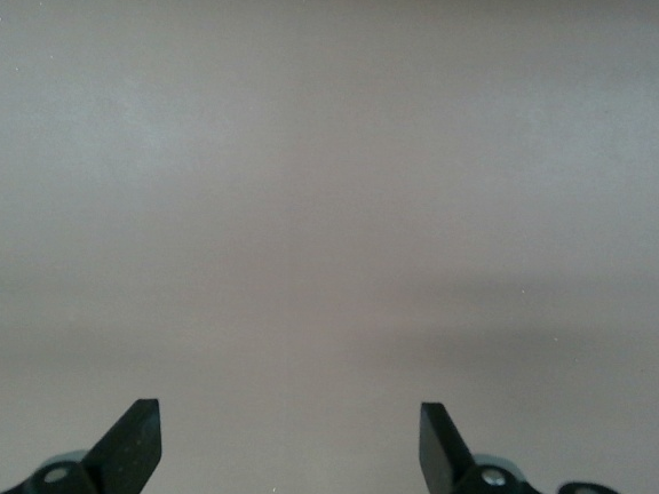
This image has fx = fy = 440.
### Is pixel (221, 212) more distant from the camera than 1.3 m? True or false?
false

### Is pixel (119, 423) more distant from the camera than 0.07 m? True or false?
true

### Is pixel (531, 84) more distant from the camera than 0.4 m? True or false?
true

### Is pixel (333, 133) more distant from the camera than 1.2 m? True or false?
false

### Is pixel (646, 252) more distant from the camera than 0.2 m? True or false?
true

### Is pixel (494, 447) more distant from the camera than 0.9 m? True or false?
false

